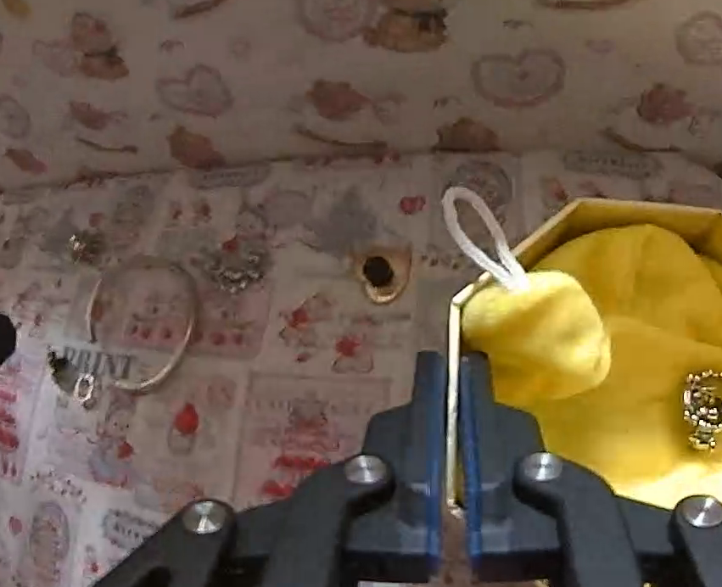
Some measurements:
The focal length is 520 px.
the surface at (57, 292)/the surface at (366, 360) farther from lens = the surface at (57, 292)
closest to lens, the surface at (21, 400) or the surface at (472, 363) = the surface at (472, 363)
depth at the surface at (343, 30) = 16.3 cm
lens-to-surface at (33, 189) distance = 28.5 cm
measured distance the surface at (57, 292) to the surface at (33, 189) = 9.5 cm
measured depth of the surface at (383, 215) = 20.7 cm
